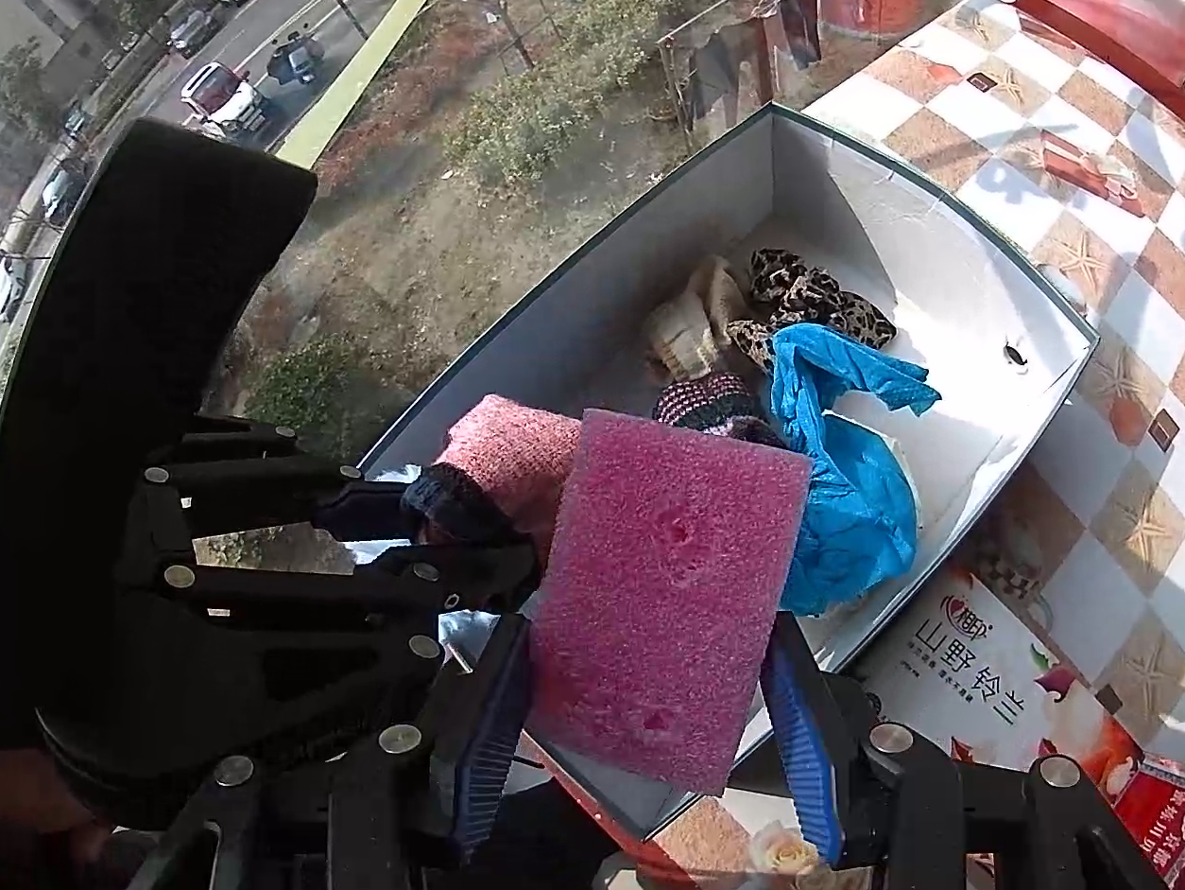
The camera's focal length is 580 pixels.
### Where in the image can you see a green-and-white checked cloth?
not in frame

